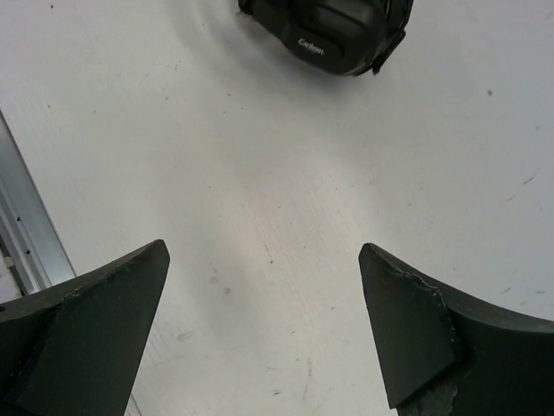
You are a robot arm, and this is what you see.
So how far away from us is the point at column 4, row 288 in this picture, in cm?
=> 27.7 cm
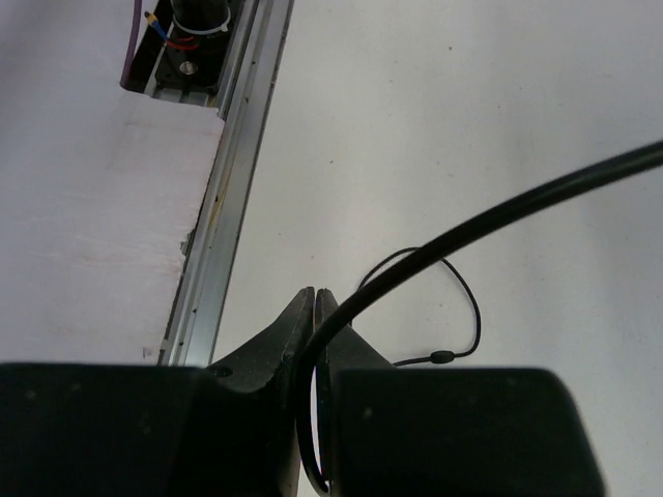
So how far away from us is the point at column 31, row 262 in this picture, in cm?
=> 35.1 cm
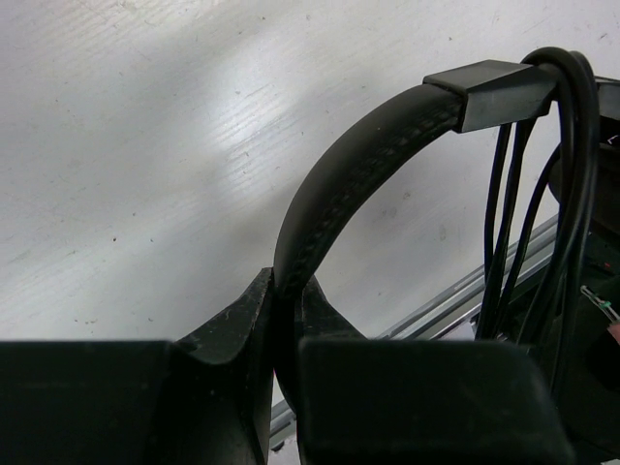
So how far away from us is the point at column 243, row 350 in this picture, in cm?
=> 7.1 cm
